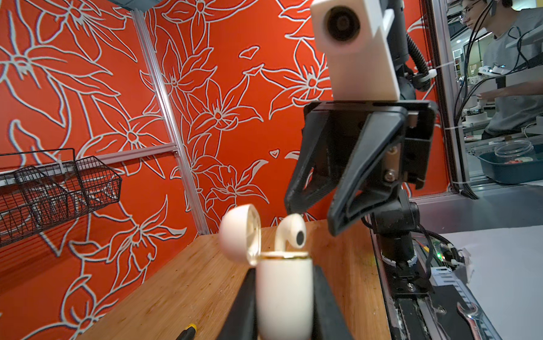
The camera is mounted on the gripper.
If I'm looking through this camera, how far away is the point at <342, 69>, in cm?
about 14.4 centimeters
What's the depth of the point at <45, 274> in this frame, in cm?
about 54.2 centimeters
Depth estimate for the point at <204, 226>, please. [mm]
about 1012 millimeters
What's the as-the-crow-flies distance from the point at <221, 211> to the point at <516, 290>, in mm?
about 907 millimeters
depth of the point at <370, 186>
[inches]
about 6.0 inches
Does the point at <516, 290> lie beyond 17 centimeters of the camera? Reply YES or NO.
YES
